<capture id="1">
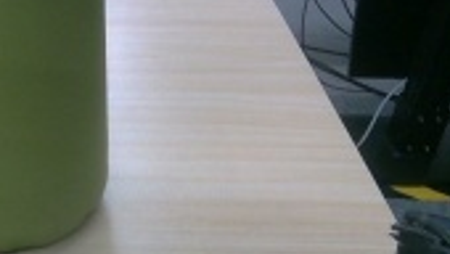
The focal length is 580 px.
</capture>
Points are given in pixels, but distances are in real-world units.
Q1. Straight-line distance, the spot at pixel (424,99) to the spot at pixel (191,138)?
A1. 1248 millimetres

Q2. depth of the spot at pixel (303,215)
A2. 215 millimetres

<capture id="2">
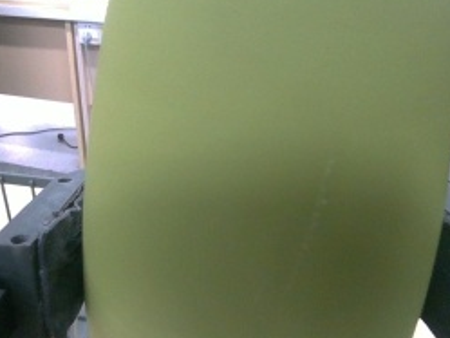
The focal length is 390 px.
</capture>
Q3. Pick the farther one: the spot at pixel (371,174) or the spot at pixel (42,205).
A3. The spot at pixel (42,205)

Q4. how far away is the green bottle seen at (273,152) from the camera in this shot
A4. 53 millimetres

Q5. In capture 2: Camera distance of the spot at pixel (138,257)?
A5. 61 millimetres

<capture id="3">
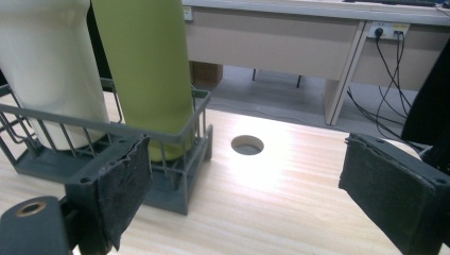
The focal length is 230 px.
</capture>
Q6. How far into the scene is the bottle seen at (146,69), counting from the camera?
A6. 185 millimetres

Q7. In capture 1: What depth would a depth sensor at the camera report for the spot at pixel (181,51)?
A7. 330 millimetres

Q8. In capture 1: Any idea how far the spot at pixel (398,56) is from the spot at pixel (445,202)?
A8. 356 millimetres

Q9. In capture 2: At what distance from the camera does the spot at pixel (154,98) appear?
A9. 54 millimetres

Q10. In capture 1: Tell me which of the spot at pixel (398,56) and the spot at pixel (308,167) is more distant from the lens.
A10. The spot at pixel (398,56)

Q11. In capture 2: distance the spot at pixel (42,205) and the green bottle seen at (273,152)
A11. 51 millimetres

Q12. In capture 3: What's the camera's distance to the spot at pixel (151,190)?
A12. 249 millimetres

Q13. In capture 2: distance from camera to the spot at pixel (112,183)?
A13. 59 millimetres

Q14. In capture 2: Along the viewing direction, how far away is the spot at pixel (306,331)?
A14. 63 millimetres

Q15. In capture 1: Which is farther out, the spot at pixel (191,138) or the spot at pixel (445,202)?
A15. The spot at pixel (445,202)

